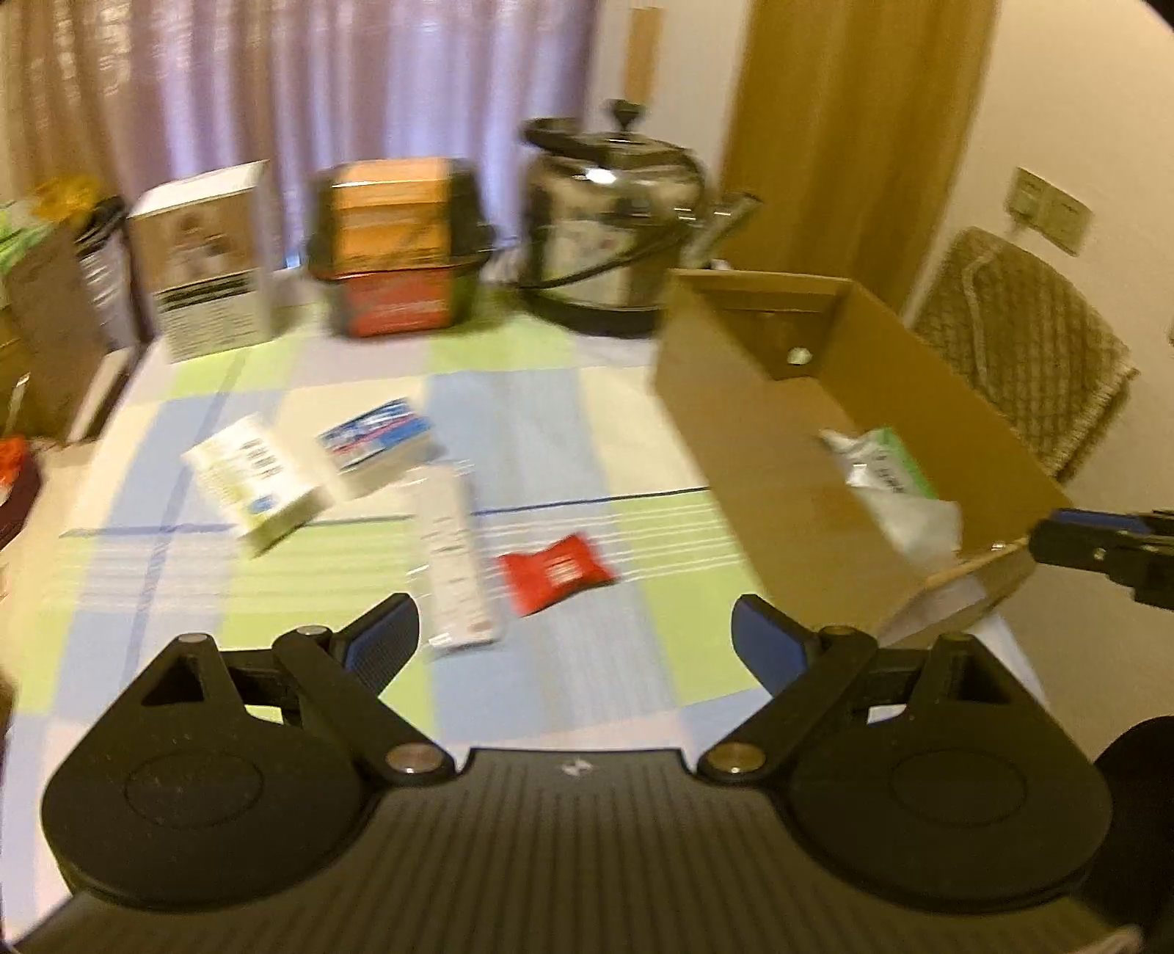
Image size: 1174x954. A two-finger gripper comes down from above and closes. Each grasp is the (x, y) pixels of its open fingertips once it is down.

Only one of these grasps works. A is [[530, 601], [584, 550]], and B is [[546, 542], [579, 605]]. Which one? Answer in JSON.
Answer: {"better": "B", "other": "too_narrow"}

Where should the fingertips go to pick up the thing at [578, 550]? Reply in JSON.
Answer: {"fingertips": [[540, 544], [577, 608]]}

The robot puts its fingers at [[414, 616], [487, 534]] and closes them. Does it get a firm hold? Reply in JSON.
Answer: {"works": true}

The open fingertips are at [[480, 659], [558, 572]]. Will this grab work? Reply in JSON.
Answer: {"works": false, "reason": "slips"}

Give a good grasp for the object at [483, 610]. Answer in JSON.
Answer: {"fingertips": [[405, 560], [491, 548]]}

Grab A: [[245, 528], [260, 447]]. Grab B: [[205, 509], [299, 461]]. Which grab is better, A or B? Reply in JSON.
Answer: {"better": "B", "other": "too_narrow"}

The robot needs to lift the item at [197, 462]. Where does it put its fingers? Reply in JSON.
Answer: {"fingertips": [[208, 515], [296, 456]]}

